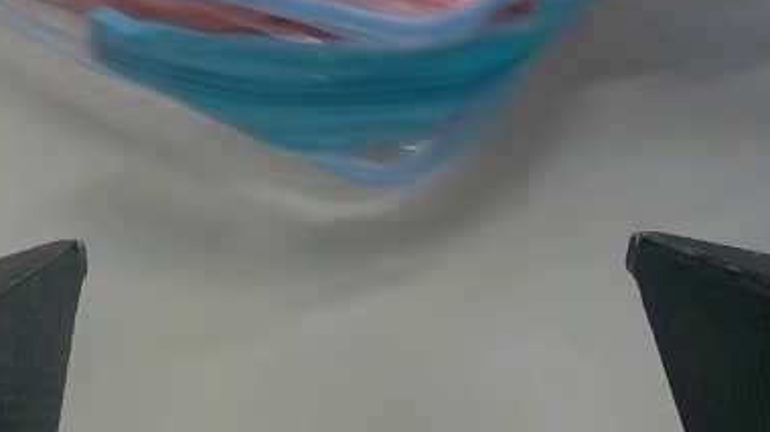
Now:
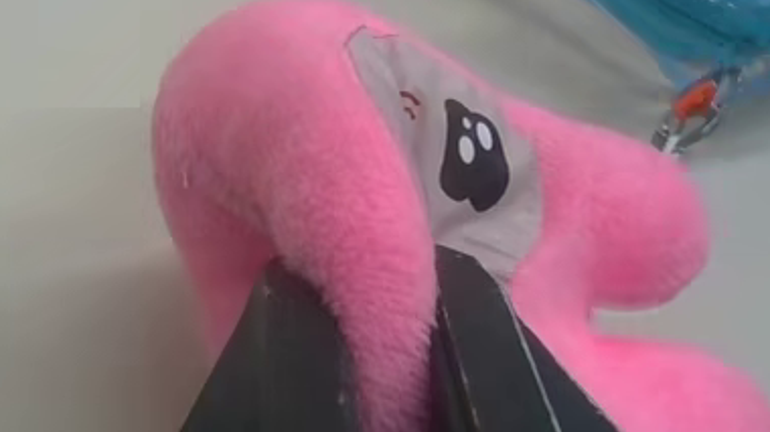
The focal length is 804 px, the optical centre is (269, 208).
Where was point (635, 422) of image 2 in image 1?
hidden
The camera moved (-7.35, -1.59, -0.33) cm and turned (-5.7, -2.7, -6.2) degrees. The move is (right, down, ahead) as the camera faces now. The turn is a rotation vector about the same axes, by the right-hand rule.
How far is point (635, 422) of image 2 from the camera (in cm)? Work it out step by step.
Same point in image 1: hidden, so can't triangulate
Depth by eye ≈ 10.1 cm
